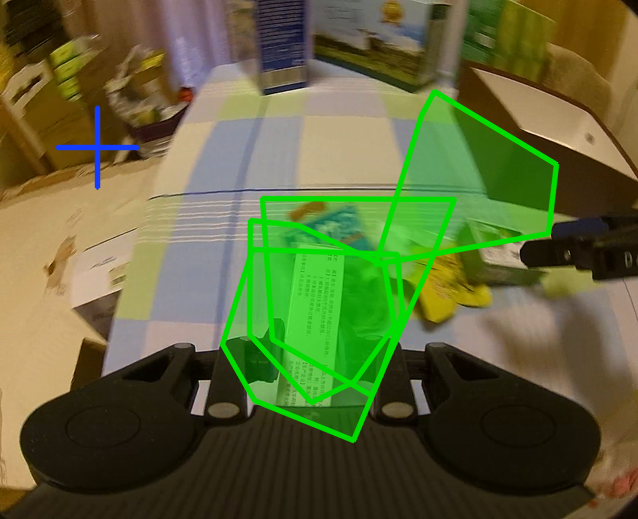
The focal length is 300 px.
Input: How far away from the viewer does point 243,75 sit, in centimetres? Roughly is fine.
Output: Around 56 centimeters.
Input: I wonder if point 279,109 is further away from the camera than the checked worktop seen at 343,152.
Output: Yep.
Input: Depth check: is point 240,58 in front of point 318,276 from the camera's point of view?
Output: Nope.
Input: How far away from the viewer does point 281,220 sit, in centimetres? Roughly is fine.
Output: Around 33 centimeters.
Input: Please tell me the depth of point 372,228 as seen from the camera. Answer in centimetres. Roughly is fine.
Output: Around 33 centimeters.
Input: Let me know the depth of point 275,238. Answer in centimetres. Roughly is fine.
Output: Around 32 centimeters.
